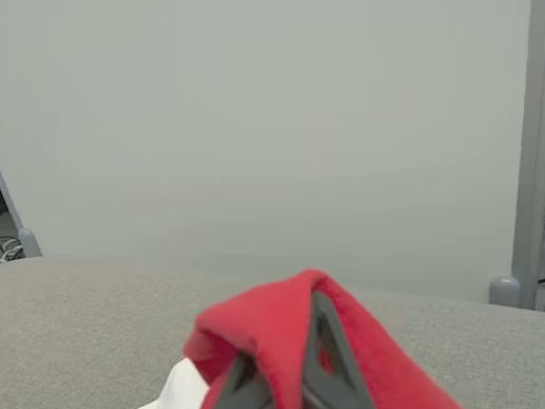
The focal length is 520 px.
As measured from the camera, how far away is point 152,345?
1.389ft

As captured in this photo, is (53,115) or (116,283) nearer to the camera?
(116,283)

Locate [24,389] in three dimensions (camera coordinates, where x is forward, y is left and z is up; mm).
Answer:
(392, 192, -142)

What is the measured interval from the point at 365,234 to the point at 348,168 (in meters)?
0.100

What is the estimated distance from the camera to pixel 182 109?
823mm

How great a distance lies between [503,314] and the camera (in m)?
0.419

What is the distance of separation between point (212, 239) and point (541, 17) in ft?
1.879

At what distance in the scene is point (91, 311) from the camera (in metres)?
0.499

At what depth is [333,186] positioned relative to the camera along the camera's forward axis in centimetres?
75.2

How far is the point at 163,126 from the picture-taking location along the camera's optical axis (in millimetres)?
854

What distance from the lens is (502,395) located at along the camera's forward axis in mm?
314

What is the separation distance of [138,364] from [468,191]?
0.466 metres

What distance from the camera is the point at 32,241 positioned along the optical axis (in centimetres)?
113.5

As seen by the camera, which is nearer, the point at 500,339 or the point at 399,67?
the point at 500,339

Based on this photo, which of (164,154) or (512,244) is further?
(164,154)

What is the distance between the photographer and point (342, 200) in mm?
753

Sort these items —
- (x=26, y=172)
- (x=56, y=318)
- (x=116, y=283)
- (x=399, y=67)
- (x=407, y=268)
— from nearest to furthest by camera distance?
(x=56, y=318), (x=116, y=283), (x=399, y=67), (x=407, y=268), (x=26, y=172)

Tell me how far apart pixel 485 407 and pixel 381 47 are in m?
0.468

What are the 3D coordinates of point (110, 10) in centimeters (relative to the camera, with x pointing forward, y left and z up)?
(81.5, 24.1, 28.7)

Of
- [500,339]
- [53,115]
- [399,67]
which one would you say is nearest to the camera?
[500,339]

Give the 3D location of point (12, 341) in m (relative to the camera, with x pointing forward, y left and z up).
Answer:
(0.463, 0.235, -0.124)

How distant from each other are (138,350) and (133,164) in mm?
548

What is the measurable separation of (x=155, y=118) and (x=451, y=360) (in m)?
0.637
